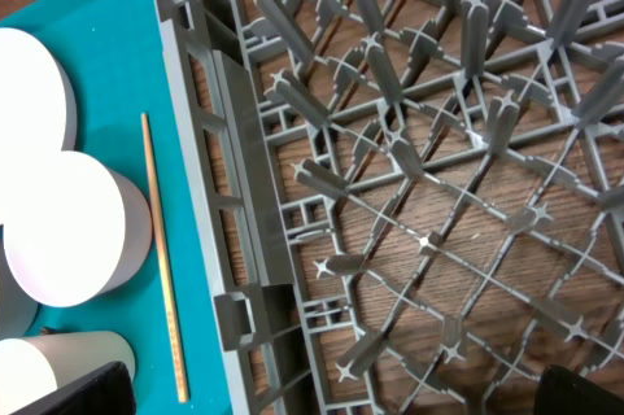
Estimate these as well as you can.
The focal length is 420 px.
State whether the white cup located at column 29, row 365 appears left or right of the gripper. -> left
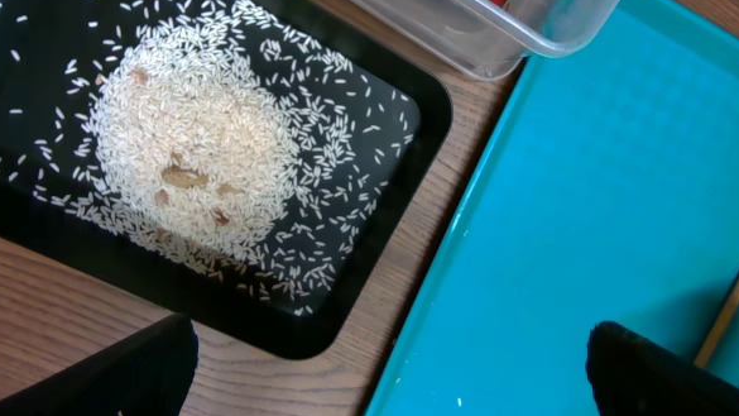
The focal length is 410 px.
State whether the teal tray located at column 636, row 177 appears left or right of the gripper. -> right
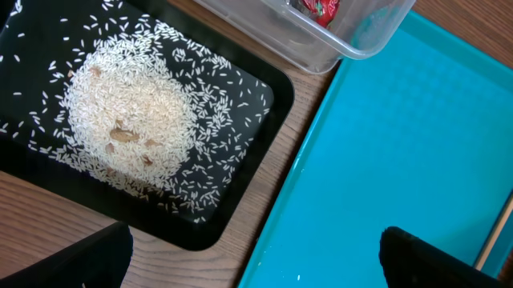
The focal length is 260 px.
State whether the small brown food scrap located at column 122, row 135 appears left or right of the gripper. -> left
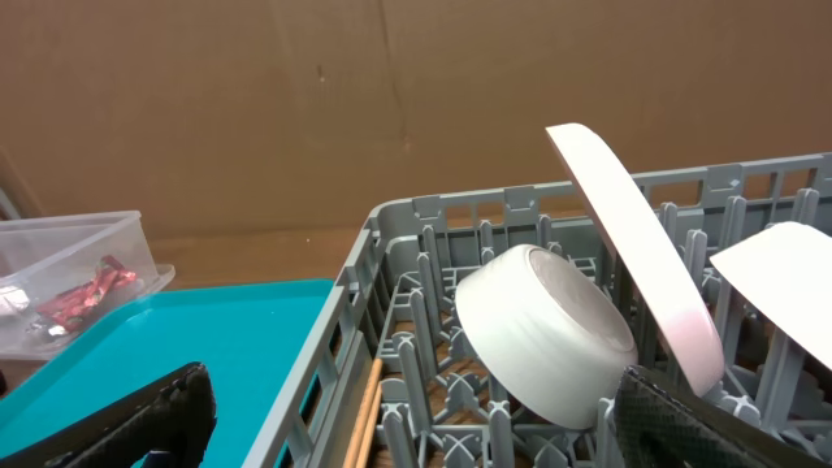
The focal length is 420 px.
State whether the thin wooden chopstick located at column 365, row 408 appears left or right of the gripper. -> left
